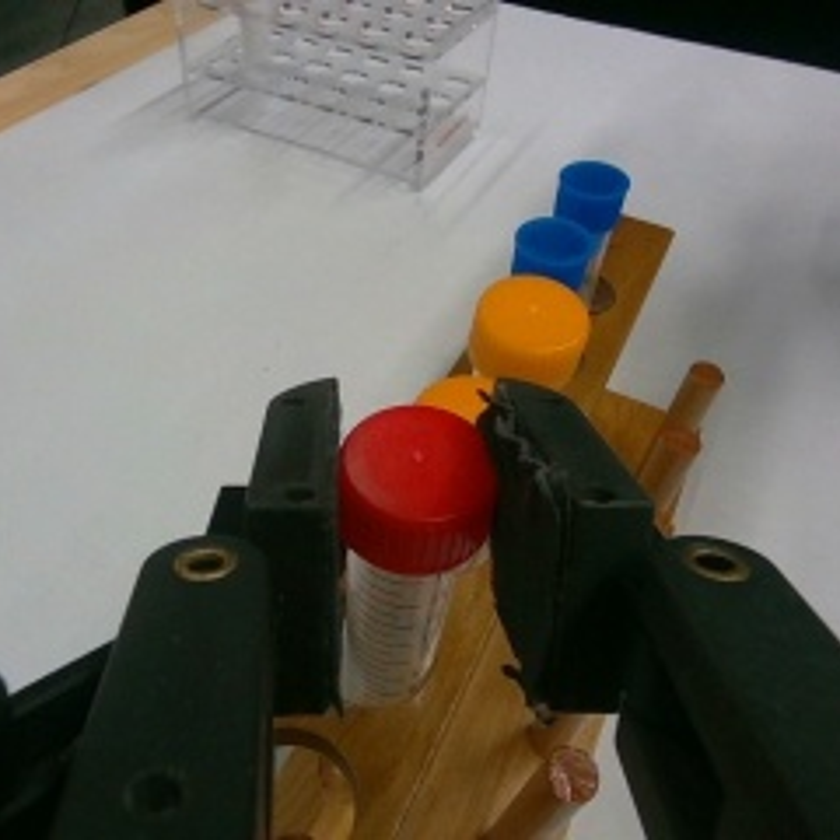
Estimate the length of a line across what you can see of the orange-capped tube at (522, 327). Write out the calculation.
Actual span ≈ 2.1 cm
Edges: (473, 319), (587, 339)
Span in pixels = √((587 - 473)² + (339 - 319)²) = 116 px
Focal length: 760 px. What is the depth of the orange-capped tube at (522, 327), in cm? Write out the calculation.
Distance = focal length · actual span / span in pixels = 760 · 2.1 / 116 = 13.8 cm
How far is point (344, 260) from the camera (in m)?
0.359
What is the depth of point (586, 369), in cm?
18.6
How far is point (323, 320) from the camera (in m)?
0.329
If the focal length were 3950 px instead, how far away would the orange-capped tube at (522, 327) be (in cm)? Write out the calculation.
Distance = focal length · actual span / span in pixels = 3950 · 2.1 / 116 = 71.5 cm
